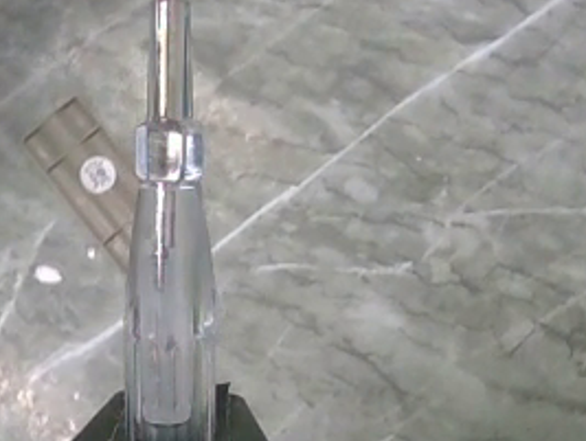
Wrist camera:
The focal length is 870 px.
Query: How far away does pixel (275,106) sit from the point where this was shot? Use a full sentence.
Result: The z-distance from the camera to pixel (275,106) is 26.6 centimeters.
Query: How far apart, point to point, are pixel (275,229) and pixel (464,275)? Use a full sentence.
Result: The estimated distance from pixel (464,275) to pixel (275,229) is 5.7 centimeters.
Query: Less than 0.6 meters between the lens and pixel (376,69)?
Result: Yes.
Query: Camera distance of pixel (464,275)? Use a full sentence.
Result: In this image, the depth of pixel (464,275) is roughly 25.7 centimeters.
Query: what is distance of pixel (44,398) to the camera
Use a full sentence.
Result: In this image, the depth of pixel (44,398) is roughly 25.6 centimeters.
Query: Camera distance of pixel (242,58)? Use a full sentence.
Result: Pixel (242,58) has a depth from the camera of 26.8 centimeters.
